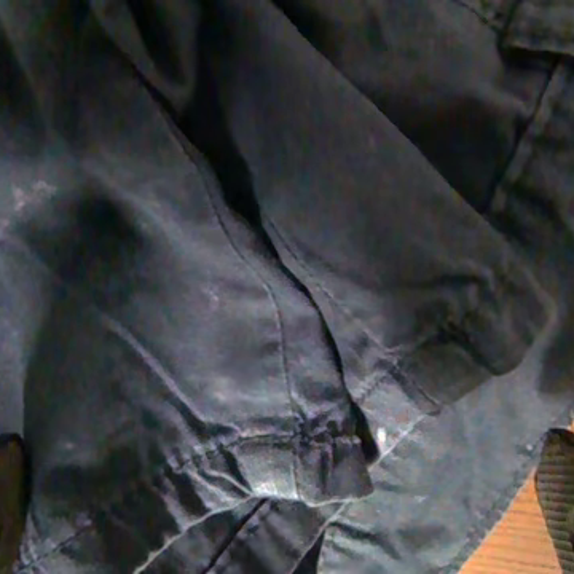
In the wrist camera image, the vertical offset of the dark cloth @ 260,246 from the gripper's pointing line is 36 mm up.
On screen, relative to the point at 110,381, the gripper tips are lower.
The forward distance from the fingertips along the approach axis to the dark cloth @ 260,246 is 23 mm.
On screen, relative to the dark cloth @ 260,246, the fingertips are lower.
